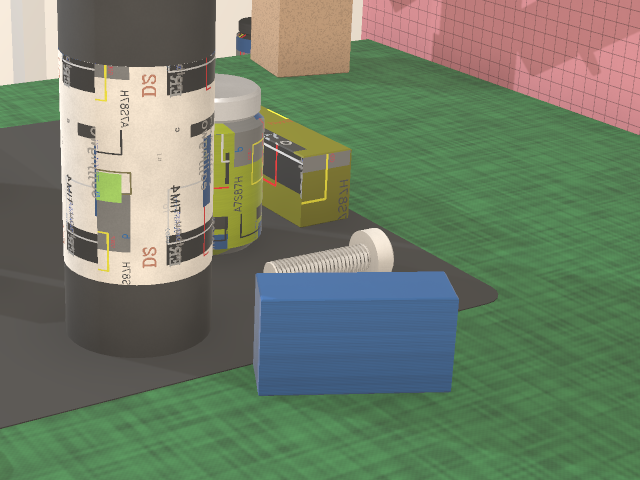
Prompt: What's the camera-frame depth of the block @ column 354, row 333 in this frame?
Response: 65.2cm.

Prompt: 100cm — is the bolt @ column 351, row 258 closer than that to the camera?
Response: Yes.

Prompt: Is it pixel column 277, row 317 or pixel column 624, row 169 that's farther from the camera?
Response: Pixel column 624, row 169.

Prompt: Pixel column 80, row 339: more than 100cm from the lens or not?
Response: No.

